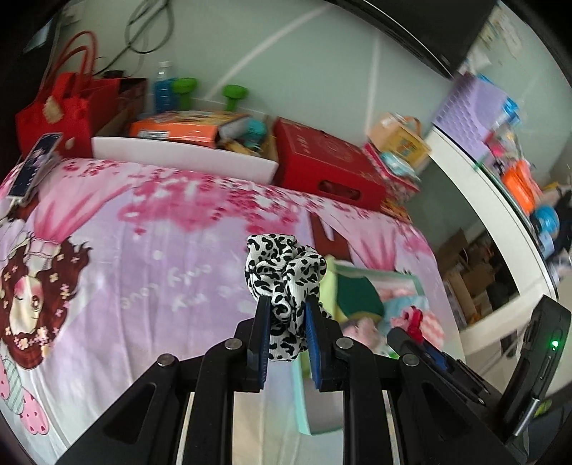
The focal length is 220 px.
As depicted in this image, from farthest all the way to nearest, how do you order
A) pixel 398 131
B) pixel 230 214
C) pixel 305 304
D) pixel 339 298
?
1. pixel 398 131
2. pixel 230 214
3. pixel 339 298
4. pixel 305 304

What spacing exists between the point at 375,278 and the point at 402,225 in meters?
0.29

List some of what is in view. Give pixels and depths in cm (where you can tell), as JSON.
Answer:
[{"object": "white shelf", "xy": [483, 200]}, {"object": "red bag", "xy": [61, 107]}, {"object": "phone", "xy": [34, 168]}, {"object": "black-and-white leopard scrunchie", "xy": [282, 272], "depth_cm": 12.5}, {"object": "green tray", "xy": [302, 404], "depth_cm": 18.8}]

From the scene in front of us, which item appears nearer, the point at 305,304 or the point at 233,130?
the point at 305,304

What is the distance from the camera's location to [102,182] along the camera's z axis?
27.2 cm

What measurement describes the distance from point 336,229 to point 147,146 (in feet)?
1.36

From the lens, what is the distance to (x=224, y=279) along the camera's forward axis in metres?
0.28

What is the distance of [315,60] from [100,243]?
705 millimetres

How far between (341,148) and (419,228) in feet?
3.16

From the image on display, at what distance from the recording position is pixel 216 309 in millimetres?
249

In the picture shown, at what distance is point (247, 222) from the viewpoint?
1.160 ft

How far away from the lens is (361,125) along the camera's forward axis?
685mm

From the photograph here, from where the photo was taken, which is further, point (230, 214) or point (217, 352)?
point (230, 214)

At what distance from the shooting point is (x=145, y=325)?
0.20 m

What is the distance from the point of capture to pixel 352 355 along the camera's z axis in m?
0.07

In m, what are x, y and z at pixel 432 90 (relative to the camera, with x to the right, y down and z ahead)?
(0.564, -0.592, 0.535)

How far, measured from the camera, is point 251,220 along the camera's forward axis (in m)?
0.36

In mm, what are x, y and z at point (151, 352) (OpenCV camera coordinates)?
(-144, 115, 185)
